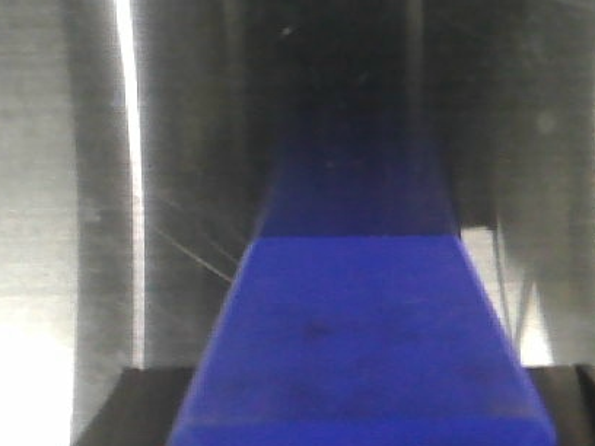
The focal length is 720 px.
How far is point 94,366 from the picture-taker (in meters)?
0.160

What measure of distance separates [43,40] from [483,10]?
8.0cm

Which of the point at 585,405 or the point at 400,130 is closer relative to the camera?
the point at 585,405

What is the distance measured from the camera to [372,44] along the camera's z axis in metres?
0.133

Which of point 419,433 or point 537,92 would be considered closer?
point 419,433

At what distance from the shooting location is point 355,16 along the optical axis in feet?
0.431

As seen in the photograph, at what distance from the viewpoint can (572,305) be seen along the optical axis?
0.474ft

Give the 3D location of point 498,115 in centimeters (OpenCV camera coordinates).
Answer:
(3.7, -2.0, 13.3)

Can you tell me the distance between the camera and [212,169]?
0.144 metres

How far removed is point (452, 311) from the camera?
0.098 m

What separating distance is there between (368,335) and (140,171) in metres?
0.069

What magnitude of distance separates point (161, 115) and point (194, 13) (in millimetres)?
20

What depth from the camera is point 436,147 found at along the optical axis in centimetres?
13.8

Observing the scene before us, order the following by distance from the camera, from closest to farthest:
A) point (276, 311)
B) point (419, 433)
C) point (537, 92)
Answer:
point (419, 433), point (276, 311), point (537, 92)

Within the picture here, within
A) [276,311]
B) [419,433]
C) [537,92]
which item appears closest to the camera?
[419,433]

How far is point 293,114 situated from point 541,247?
0.182 ft

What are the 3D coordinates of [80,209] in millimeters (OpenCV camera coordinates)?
(-42, -3, 146)

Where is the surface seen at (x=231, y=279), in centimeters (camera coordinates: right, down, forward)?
(-1.4, 1.2, 15.1)

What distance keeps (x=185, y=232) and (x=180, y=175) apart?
0.039ft

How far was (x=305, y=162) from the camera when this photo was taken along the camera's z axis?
14.2cm

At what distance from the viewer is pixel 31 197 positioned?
0.477 ft
